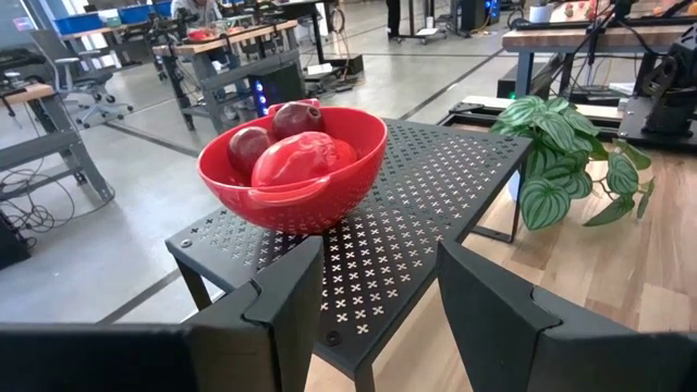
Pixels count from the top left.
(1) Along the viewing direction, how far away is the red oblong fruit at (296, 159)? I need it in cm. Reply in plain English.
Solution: The distance from the camera to the red oblong fruit at (296, 159) is 25.1 centimeters.
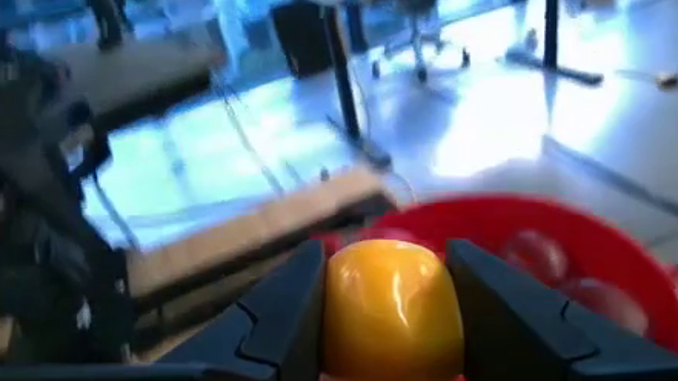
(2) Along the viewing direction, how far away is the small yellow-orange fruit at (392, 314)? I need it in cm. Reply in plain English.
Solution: The distance from the camera to the small yellow-orange fruit at (392, 314) is 8.7 centimeters.
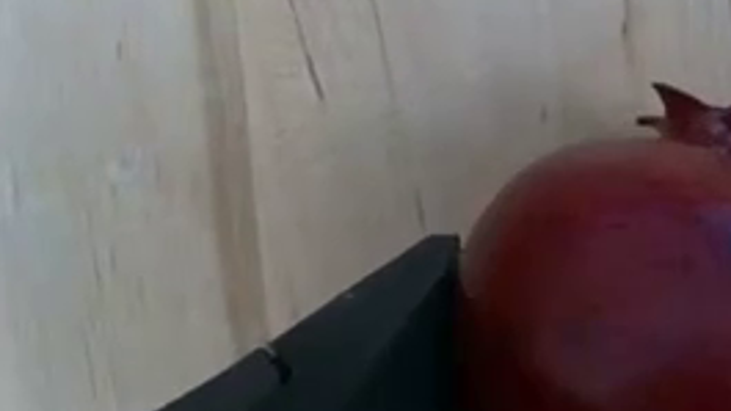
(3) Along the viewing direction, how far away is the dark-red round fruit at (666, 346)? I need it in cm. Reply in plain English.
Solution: The distance from the camera to the dark-red round fruit at (666, 346) is 7.5 centimeters.
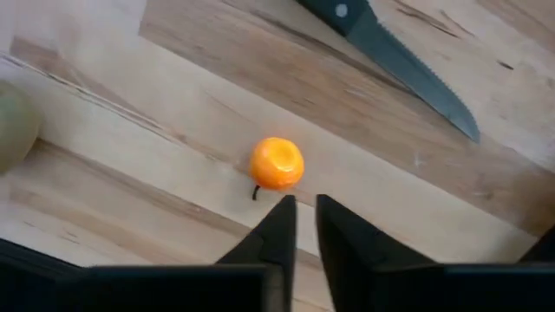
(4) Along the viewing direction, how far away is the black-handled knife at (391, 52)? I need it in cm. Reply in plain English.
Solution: The distance from the camera to the black-handled knife at (391, 52) is 15.2 centimeters.
